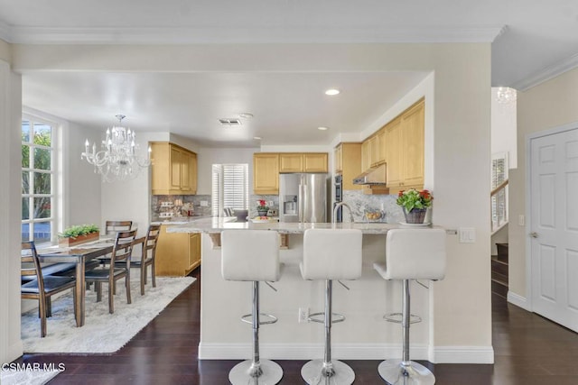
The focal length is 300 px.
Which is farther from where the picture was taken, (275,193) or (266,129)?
(275,193)

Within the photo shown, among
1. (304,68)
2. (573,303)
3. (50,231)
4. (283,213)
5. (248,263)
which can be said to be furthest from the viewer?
(283,213)

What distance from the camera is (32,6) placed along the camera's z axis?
6.81 ft

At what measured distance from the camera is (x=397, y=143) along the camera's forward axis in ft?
10.4

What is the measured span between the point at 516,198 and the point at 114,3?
450cm

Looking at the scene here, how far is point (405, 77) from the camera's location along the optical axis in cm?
257

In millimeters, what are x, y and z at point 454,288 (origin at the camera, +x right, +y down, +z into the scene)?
(1328, 774, 2398)

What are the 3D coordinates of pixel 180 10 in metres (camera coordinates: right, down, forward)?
(-0.77, -1.29, 2.12)

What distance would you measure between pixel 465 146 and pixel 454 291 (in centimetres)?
117

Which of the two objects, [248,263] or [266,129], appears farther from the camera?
[266,129]

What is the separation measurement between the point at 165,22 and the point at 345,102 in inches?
73.7

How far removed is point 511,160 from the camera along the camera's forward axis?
598 cm

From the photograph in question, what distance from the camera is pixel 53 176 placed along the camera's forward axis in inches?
162

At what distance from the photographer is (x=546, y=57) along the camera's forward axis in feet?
9.43

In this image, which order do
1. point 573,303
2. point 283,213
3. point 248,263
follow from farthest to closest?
point 283,213 → point 573,303 → point 248,263

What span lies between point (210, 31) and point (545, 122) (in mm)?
3596

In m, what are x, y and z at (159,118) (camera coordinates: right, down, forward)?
(-1.78, -1.02, 4.12)

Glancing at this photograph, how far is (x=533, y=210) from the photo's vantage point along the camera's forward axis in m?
3.43

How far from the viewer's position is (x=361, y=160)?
4840mm

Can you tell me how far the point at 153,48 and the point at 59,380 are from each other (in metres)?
2.63

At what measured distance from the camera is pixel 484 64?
94.6 inches

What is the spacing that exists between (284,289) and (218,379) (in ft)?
2.61

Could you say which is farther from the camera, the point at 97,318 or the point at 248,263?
the point at 97,318
